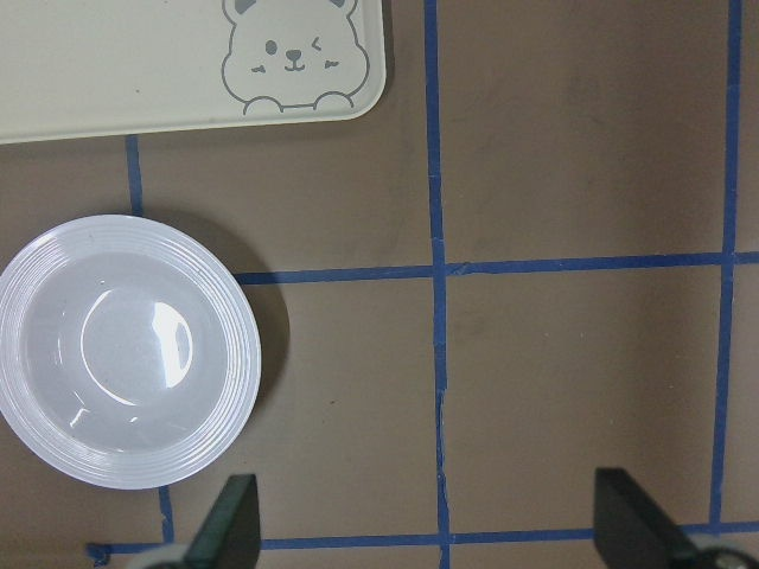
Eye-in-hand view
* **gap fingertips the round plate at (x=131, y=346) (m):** 0.375
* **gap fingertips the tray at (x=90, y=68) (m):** 0.429
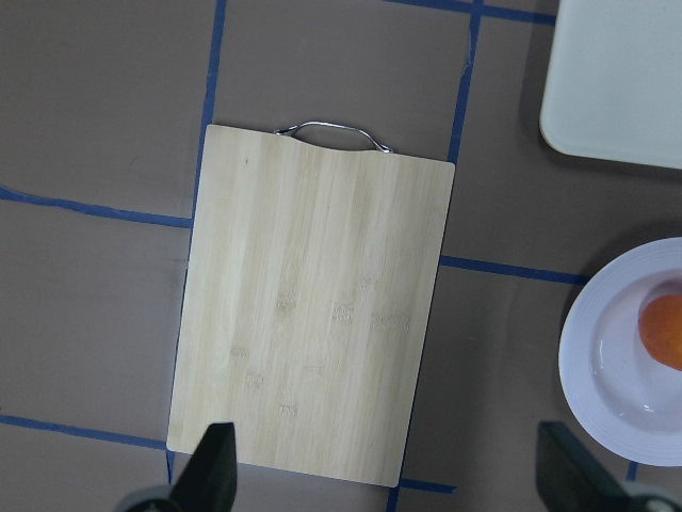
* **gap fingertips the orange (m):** 0.395
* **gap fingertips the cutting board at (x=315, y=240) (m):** 0.337
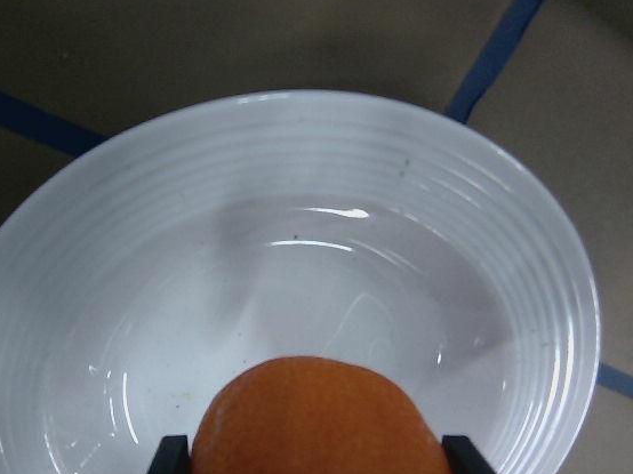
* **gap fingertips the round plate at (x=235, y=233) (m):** 0.073
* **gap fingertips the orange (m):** 0.044
